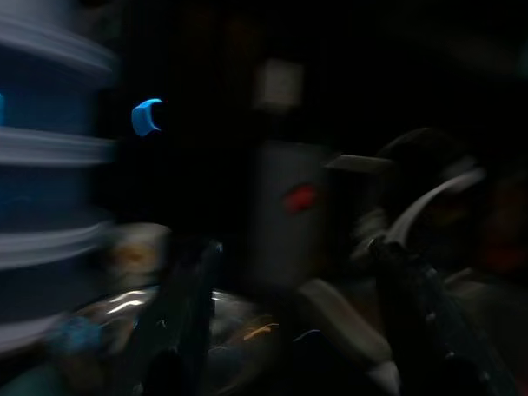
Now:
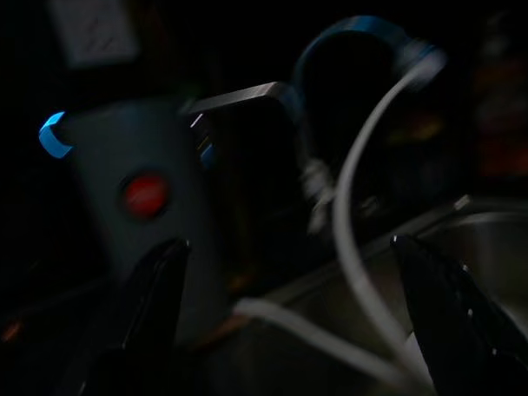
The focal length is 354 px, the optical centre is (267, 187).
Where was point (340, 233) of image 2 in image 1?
hidden
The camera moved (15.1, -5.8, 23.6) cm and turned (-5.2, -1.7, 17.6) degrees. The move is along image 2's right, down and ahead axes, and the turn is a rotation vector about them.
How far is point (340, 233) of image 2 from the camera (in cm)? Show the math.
In image 1: hidden, so can't triangulate
Estimated depth: about 35.6 cm
